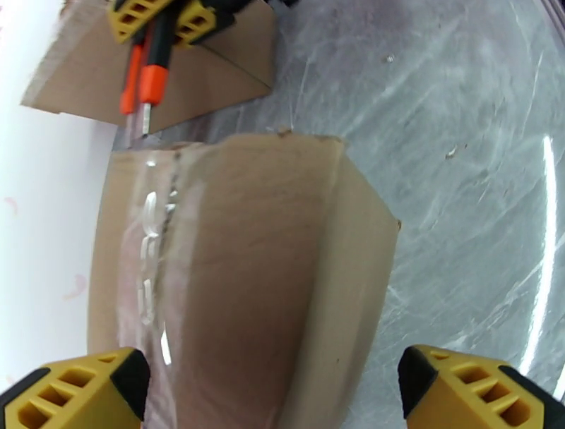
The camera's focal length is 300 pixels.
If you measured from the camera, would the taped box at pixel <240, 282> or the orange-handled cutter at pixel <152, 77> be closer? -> The taped box
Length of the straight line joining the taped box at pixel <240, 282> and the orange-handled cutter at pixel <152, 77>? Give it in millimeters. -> 112 mm
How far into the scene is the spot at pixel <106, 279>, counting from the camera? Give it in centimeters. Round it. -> 13 cm
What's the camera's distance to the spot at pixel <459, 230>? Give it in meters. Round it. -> 0.19 m
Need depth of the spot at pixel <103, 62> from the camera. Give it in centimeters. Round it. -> 21 cm
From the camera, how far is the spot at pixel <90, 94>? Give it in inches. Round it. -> 10 in
